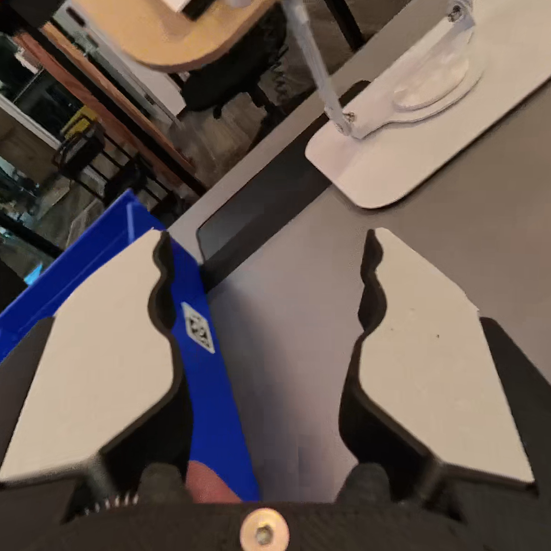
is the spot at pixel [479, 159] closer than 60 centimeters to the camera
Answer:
Yes.
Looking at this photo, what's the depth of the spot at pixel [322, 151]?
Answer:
38.4 centimeters.
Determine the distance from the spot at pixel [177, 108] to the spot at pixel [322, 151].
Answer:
370.7 centimeters.
